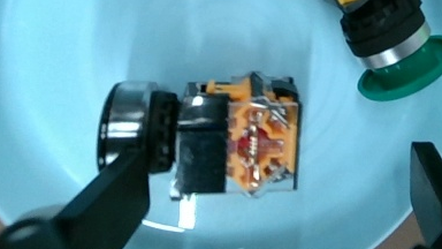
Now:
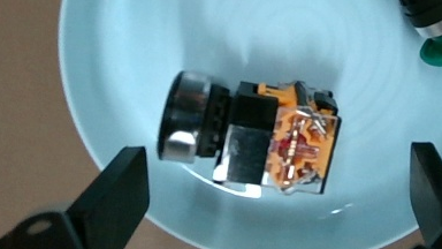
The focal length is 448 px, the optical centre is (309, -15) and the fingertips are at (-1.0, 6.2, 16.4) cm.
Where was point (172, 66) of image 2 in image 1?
[83, 73]
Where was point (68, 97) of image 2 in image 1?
out of view
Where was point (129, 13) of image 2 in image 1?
[37, 12]
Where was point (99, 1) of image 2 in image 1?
out of view
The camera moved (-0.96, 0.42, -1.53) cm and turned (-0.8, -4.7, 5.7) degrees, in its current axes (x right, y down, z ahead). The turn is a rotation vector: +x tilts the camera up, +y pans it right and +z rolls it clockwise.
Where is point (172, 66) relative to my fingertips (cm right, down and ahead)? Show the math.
Match in image 1: (83, 73)
Lens distortion: small
With the camera's turn undone = (83, 73) rotated by (0.8, 4.7, -5.7) degrees = (137, 83)
Disparity in x = 137 - 172 = -35 px
Pixels from centre = 137 - 309 = -172 px
Depth = (focal length * move right - pixels from centre * move ahead) / disparity = (448 * (-0.96) - (-172) * (-1.53)) / (-35) = (-430.08 - 263.16) / (-35) = -693.24 / (-35) = 19.8 cm
Right of the camera = (x - centre x) * depth / focal length = (172 - 309) * 19.8 / 448 = -6.1 cm
Down from the camera = (y - centre y) * depth / focal length = (66 - (-15)) * 19.8 / 448 = 3.6 cm
Offset = (right, down, depth) - fingertips = (-6.1, 3.6, 19.8) - (-1.0, 6.2, 16.4) = (-5.1, -2.6, 3.4) cm
Is that point where the fingertips would close? no
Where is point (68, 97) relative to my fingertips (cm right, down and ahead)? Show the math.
Match in image 1: out of view, so can't triangulate
Depth: about 17.4 cm
Right of the camera = (x - centre x) * depth / focal length = (68 - 309) * 17.4 / 448 = -9.4 cm
Down from the camera = (y - centre y) * depth / focal length = (97 - (-15)) * 17.4 / 448 = 4.3 cm
Offset = (right, down, depth) - fingertips = (-9.4, 4.3, 17.4) - (-1.0, 6.2, 16.4) = (-8.4, -1.9, 1.0) cm
Is that point where the fingertips would close? no
